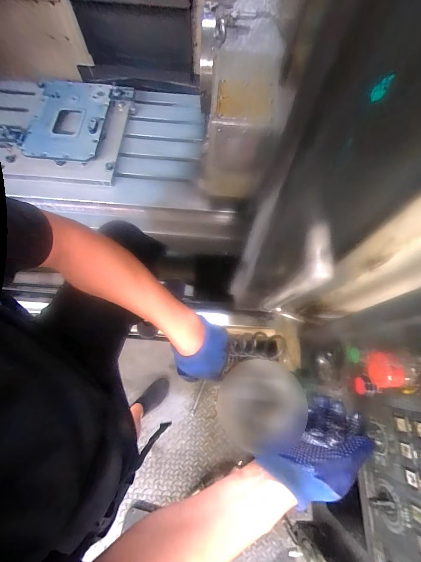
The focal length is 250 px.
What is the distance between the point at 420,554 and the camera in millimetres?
260

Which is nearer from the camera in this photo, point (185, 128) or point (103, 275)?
point (103, 275)

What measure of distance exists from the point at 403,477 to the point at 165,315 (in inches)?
13.59

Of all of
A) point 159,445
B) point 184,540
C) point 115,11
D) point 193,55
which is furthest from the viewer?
point 193,55

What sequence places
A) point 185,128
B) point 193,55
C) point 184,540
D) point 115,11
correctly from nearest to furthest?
point 184,540, point 185,128, point 115,11, point 193,55

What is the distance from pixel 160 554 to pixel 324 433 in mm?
241

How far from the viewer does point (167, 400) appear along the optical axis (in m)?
1.246

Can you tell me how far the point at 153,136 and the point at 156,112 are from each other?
0.441 feet

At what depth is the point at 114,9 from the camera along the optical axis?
1312 millimetres

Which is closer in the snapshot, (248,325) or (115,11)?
(248,325)

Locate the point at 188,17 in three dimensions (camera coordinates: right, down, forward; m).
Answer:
(-0.113, -1.371, 1.324)

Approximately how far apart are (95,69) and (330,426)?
210.8cm

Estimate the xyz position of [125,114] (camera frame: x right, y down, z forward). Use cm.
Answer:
(-34.4, -67.2, 102.7)

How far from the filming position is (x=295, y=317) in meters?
0.669

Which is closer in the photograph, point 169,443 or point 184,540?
point 184,540

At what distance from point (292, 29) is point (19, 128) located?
1.003 metres

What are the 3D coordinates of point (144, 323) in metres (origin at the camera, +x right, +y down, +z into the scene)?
(-0.212, 0.136, 0.808)

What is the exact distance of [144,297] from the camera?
1.216ft

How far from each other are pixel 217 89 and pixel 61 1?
148.4 centimetres

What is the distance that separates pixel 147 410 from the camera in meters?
1.163

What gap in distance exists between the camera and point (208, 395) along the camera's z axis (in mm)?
1242

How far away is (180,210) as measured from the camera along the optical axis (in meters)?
0.946

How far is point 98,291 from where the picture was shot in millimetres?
376
